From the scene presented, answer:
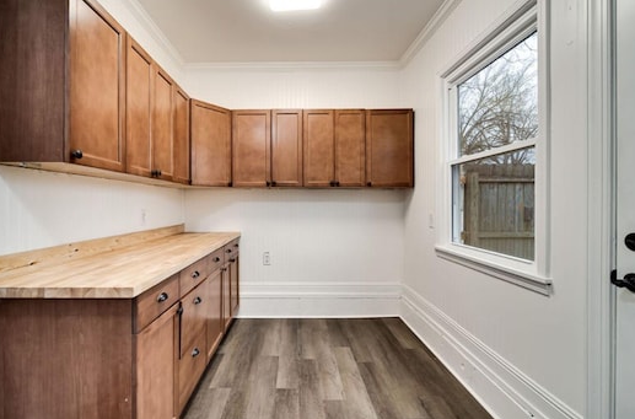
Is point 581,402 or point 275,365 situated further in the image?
point 275,365

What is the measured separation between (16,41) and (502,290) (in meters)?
2.71

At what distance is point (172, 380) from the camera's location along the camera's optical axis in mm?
1410

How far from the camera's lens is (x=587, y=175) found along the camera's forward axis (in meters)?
1.32

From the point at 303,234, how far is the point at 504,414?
2088 millimetres

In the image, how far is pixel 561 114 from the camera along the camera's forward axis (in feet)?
4.70

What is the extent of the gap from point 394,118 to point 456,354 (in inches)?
84.2

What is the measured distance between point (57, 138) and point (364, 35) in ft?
8.35

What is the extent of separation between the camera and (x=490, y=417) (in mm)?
1849

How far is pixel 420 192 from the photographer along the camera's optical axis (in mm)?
2926

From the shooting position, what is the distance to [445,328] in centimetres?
242

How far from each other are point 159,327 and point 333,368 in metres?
1.45

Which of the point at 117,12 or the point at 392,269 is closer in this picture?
the point at 117,12

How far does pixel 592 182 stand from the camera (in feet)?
4.26

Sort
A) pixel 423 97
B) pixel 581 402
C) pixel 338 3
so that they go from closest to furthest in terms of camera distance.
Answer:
pixel 581 402 → pixel 338 3 → pixel 423 97

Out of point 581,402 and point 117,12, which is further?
point 117,12

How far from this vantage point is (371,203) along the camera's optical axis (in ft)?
10.8

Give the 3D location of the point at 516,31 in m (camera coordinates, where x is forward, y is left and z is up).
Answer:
(1.74, -1.11, 1.01)

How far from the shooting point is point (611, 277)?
1257mm

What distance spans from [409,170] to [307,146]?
1066 mm

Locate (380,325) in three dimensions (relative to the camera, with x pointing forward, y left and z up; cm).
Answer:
(309, -61, -118)

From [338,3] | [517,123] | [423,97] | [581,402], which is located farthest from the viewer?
[423,97]

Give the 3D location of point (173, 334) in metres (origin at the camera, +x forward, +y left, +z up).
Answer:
(1.42, 0.74, -0.64)
